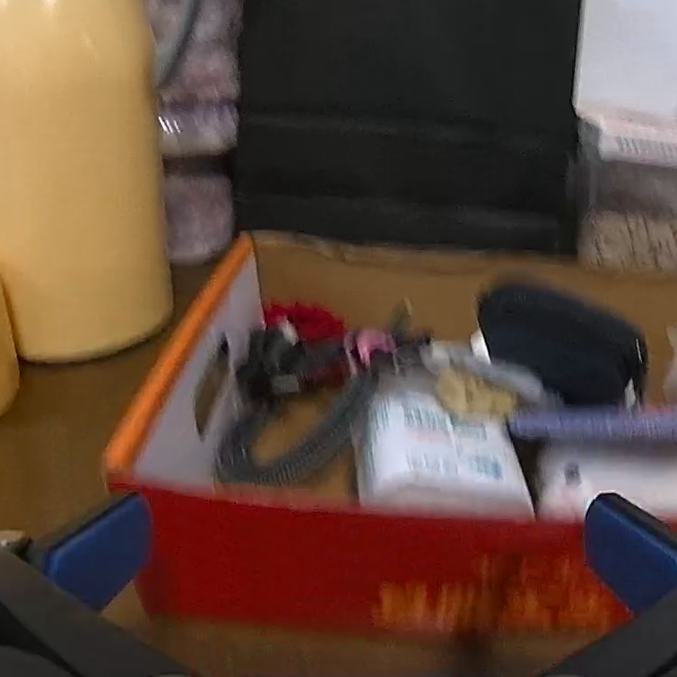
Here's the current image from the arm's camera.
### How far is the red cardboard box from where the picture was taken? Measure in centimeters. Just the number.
21.3

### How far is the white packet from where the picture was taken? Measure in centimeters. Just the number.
26.4

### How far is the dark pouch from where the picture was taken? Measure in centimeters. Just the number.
25.0

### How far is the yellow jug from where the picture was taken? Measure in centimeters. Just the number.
34.0

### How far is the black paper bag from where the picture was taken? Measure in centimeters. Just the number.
46.7

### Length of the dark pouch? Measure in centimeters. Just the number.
7.3

